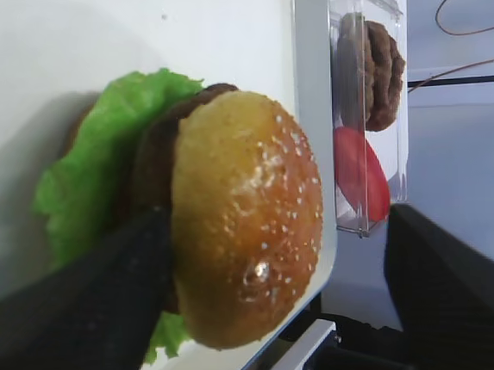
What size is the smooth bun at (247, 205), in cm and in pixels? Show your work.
Real size ≈ 7.2 cm
Opposite edges: (247, 92), (247, 342)
Size in the image = 342 - 92 = 250 px
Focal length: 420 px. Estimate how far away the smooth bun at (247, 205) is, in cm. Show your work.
Distance from the camera = focal length · real size / size in the image = 420 · 7.2 / 250 = 12.1 cm
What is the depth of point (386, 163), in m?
0.426
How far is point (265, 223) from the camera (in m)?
0.117
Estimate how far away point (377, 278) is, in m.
1.714
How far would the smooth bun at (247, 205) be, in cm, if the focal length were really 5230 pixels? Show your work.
Distance from the camera = focal length · real size / size in the image = 5230 · 7.2 / 250 = 150.6 cm
